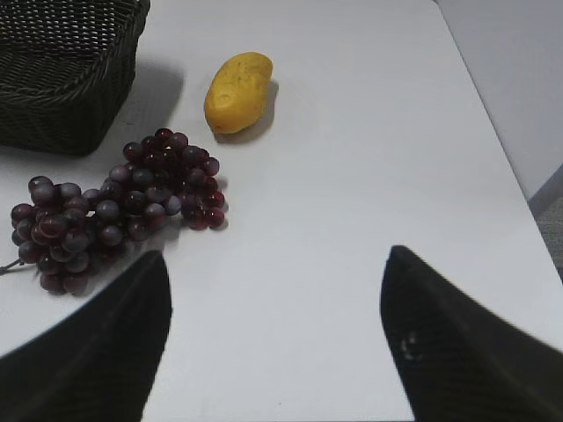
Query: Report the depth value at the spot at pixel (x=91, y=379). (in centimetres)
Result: 7.5 cm
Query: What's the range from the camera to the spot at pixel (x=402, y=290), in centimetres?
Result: 10.3 cm
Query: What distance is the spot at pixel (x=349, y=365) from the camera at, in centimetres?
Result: 33.3 cm
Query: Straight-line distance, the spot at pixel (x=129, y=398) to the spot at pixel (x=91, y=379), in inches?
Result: 0.8 in
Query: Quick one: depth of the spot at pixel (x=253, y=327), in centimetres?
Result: 34.7 cm
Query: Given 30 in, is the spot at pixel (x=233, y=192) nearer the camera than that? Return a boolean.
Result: true
